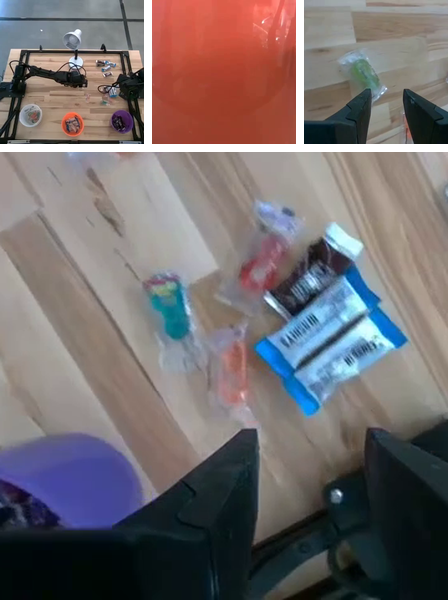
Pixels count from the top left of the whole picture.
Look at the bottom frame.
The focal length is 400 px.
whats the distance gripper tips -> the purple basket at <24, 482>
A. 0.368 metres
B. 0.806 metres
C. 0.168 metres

C

